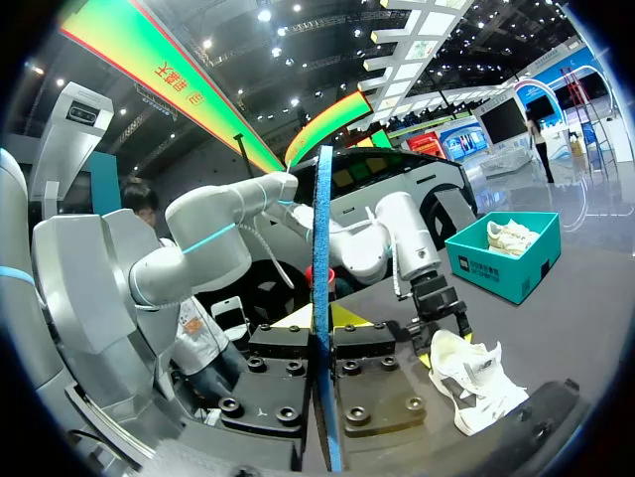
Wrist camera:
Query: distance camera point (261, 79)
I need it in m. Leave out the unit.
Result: 4.8
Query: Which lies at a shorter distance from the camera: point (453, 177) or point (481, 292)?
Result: point (481, 292)
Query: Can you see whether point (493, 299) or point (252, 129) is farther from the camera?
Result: point (252, 129)
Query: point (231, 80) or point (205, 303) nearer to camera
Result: point (205, 303)
